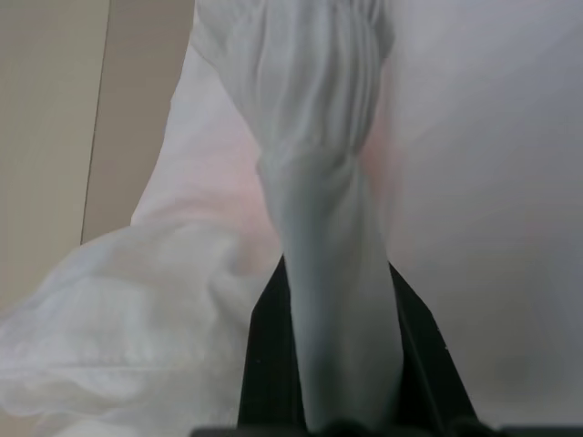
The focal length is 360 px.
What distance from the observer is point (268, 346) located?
6.1 centimetres

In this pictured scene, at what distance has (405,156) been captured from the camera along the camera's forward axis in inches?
5.68

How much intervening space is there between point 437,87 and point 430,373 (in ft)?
0.406

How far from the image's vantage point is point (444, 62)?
0.147 metres

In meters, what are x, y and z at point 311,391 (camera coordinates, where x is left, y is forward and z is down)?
(-0.004, 0.059, 0.028)

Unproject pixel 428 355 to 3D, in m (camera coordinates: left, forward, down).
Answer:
(-0.024, 0.060, 0.023)

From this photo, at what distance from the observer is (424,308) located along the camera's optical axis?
6.8 cm

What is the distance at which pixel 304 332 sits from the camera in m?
0.061

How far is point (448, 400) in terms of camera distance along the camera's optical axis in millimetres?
56

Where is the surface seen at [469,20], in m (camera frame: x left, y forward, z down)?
(-0.076, 0.148, -0.084)

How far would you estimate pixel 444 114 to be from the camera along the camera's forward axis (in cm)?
14.2

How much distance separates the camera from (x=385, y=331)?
0.208ft

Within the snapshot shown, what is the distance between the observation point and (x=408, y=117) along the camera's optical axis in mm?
147
